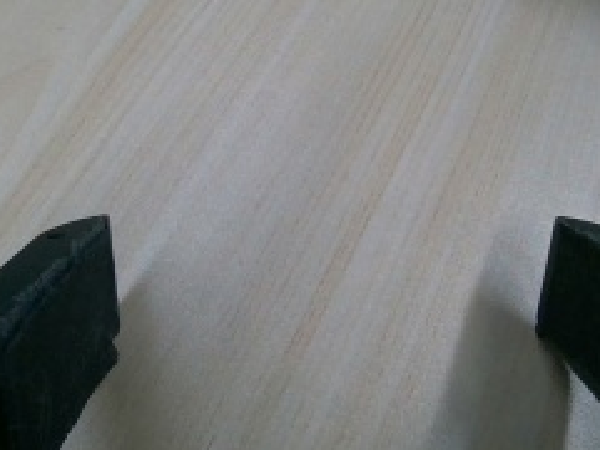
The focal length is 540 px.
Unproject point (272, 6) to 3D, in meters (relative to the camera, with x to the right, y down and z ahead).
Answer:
(-0.007, -0.059, 0.144)

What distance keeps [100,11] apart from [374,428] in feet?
0.404

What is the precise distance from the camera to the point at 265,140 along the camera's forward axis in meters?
0.124

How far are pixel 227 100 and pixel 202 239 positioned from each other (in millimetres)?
37

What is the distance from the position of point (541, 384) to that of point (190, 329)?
0.219 ft

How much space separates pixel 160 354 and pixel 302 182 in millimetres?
47

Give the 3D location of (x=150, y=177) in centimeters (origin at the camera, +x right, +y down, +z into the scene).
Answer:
(-3.3, -1.1, 11.9)

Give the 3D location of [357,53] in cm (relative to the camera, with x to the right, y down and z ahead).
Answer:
(1.4, -4.4, 13.8)

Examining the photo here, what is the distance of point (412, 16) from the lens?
144 mm

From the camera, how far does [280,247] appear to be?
0.113m

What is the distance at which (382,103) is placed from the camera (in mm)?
131

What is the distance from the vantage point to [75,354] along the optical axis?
0.077m

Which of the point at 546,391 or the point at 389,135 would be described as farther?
the point at 389,135

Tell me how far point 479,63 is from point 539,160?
0.100 feet

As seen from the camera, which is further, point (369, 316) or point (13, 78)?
point (13, 78)

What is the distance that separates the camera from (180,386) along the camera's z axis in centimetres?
9.9

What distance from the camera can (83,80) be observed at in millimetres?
130

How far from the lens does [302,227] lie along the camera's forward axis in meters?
0.115

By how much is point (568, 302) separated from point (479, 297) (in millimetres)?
28

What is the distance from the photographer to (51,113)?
0.413 ft
